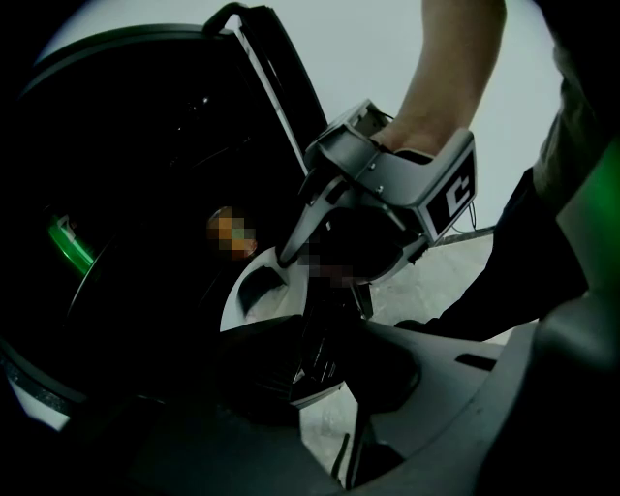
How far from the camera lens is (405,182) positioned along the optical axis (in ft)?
0.250

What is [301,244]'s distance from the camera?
0.140m

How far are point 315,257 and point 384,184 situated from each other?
0.300 feet

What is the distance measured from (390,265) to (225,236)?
11.23 inches

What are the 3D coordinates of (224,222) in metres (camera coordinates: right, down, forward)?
(-0.170, -0.046, 0.255)

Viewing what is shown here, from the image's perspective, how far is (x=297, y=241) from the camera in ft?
0.453

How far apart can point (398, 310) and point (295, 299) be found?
0.781m

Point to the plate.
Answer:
(255, 290)

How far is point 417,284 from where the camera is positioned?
723 millimetres

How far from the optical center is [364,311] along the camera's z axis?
0.629 metres

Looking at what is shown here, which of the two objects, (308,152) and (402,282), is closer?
(308,152)

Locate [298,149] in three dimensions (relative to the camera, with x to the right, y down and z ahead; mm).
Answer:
(-19, -135, 183)

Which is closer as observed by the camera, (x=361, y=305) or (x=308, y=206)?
(x=308, y=206)

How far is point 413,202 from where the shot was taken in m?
0.070

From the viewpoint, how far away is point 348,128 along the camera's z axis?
100 millimetres

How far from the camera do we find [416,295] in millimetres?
688

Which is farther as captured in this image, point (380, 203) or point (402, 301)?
point (402, 301)

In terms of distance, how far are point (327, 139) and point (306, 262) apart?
0.379 ft
